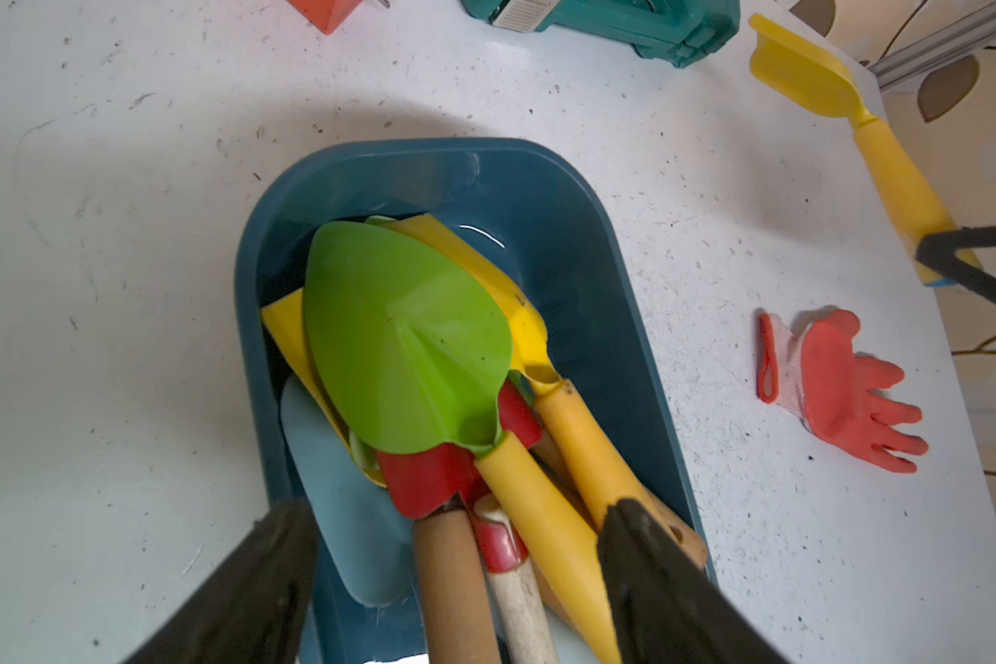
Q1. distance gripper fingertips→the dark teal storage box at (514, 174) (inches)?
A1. Measured from the fingertips, the dark teal storage box at (514, 174) is 6.3 inches away.

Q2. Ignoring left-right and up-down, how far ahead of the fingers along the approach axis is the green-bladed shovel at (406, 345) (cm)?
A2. Along where the gripper points, the separation between its tips and the green-bladed shovel at (406, 345) is 6.7 centimetres.

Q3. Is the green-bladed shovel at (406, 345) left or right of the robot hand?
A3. The side of the gripper that the green-bladed shovel at (406, 345) is on is the left.

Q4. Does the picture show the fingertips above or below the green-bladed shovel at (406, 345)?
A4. The fingertips appear below the green-bladed shovel at (406, 345) in the picture.

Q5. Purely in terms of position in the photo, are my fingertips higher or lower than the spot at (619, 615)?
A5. In the photo, the fingertips appear higher than the spot at (619, 615).

